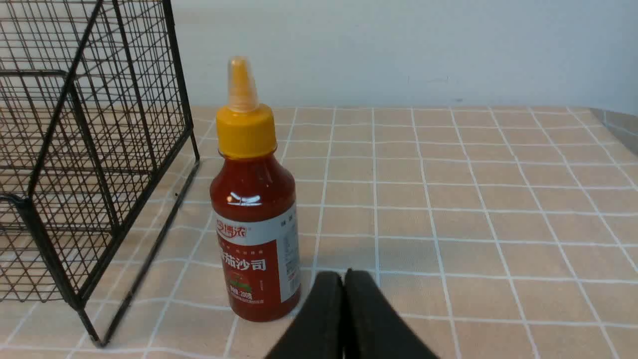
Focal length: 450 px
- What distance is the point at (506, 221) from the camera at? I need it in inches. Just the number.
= 16.4
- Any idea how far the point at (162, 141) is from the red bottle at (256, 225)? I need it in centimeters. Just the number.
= 29.1
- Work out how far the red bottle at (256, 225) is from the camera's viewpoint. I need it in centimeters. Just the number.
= 26.7
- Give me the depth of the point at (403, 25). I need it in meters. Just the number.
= 0.553
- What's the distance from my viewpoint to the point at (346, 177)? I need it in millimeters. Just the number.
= 471
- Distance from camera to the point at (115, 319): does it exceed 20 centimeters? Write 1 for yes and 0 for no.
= 1
